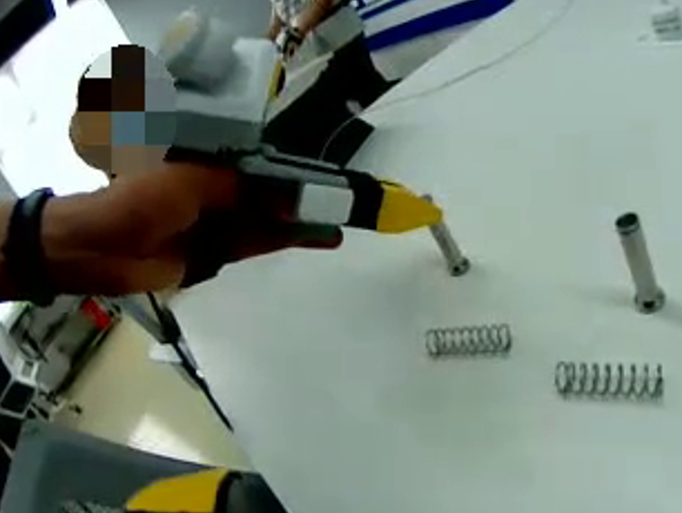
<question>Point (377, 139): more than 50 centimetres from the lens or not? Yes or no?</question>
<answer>yes</answer>
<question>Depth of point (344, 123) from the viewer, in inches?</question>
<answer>Close to 26.5 inches.</answer>
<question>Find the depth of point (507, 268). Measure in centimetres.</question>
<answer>Around 29.2 centimetres.</answer>
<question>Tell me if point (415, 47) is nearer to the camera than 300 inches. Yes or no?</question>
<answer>yes</answer>
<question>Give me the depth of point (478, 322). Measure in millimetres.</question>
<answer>Roughly 275 millimetres from the viewpoint.</answer>
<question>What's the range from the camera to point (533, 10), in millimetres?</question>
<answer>Approximately 797 millimetres.</answer>
